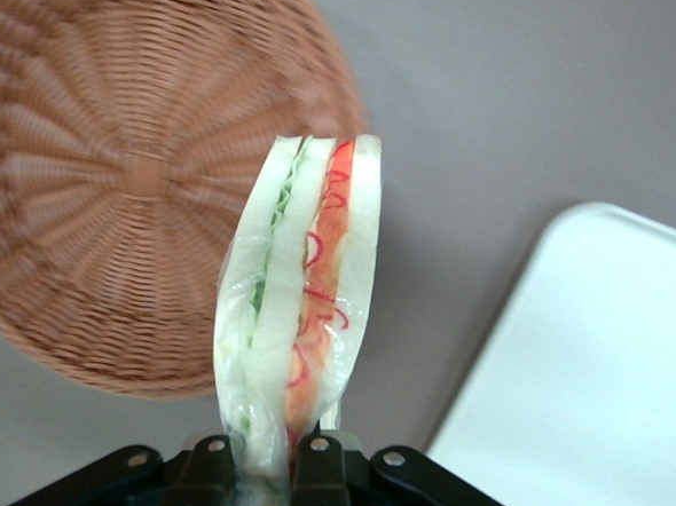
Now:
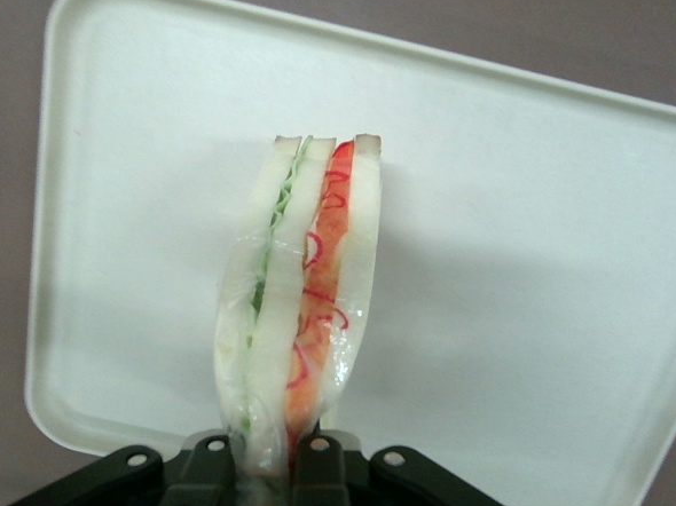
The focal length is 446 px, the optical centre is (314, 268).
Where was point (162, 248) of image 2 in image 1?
[560, 385]
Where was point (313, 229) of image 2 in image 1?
moved
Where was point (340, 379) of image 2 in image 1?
moved
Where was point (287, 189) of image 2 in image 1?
moved
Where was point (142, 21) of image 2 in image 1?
[611, 230]
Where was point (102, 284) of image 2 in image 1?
[502, 401]
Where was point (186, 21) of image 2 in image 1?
[645, 236]
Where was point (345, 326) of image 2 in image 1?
moved
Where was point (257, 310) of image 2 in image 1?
moved
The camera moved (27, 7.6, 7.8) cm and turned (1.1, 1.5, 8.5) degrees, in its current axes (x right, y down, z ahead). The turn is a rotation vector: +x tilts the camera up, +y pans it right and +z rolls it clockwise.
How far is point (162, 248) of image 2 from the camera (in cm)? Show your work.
In image 1: (560, 385)
Lens distortion: small
With the camera's turn undone = (560, 385) rotated by (-1.1, -1.5, -8.5) degrees = (561, 356)
Shift in x = 561 - 162 = 399 px
Pixels from centre = 561 - 314 = 247 px
Depth = (focal length * move right - pixels from centre * move ahead) / shift = (446 * 27 - 247 * 7.8) / 399 = (12042 - 1926.6) / 399 = 10115.4 / 399 = 25.4 cm
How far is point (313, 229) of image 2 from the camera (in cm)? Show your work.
In image 1: it moved, so can't triangulate
Depth ~ 16.0 cm
